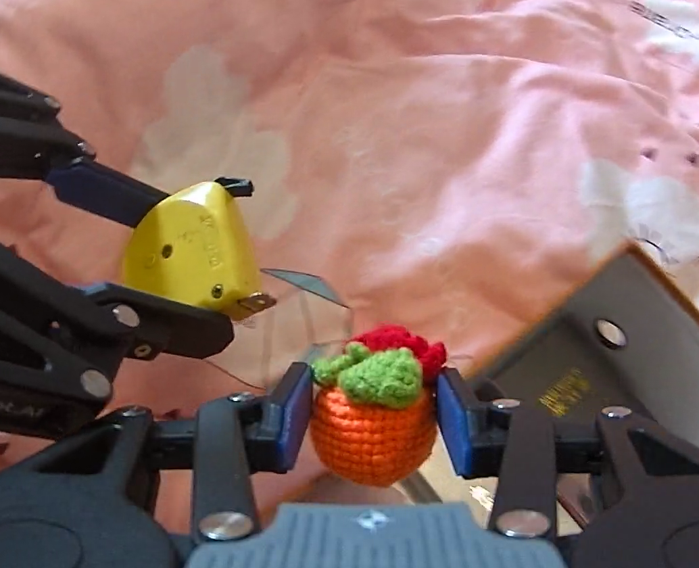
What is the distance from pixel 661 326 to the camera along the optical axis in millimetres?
238

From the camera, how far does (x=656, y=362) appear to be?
23.8 centimetres

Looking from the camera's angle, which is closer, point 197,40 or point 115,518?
point 115,518

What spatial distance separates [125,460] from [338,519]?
0.118 ft

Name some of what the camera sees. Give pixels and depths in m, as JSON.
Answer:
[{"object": "crocheted orange toy", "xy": [375, 433], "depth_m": 0.114}]

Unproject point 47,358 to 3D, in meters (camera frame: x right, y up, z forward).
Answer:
(-0.066, -0.017, 0.090)

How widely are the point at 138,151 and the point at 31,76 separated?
0.309 ft

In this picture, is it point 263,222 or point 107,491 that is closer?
point 107,491

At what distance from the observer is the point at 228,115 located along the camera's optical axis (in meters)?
0.324

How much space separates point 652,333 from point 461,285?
130mm

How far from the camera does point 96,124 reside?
0.280 m

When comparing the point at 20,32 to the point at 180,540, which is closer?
the point at 180,540

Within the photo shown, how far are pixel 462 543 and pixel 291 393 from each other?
5.9 cm

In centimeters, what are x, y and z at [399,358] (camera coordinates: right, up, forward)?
(1.2, -1.8, 12.0)

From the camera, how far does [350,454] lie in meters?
0.114

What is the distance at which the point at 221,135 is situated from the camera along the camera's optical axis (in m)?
0.321

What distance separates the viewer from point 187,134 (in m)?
0.313

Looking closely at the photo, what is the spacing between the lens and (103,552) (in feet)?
0.156
